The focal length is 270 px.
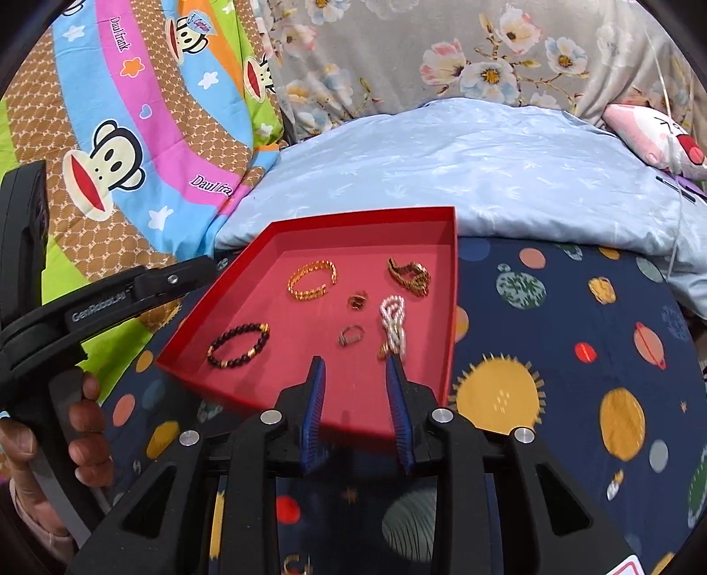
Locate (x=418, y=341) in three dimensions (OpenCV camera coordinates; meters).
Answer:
(0.051, 0.035, 0.215)

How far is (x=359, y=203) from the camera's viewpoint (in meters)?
0.363

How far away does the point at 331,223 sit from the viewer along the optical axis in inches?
12.89

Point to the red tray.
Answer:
[446, 283]

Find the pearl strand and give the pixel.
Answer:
(395, 325)

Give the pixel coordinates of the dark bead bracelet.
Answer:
(238, 345)

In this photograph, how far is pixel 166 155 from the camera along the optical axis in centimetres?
44.5

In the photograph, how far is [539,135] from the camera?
527 millimetres

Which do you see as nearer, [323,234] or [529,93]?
[323,234]

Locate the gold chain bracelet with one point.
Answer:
(409, 273)

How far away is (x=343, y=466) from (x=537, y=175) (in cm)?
46.5

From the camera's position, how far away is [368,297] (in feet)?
0.877

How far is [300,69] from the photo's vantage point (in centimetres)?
77.4

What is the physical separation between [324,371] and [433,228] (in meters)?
0.232

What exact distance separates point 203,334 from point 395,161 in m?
0.437

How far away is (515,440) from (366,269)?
253mm

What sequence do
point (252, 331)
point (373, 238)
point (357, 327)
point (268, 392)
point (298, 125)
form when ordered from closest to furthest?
point (268, 392), point (357, 327), point (252, 331), point (373, 238), point (298, 125)

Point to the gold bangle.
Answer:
(312, 281)

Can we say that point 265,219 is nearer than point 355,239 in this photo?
No

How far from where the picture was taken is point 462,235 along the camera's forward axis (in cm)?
29.4

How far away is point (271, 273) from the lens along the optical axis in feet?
1.137

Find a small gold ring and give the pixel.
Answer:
(358,302)

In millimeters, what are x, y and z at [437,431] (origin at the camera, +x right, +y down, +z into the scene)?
(25, 40, 72)
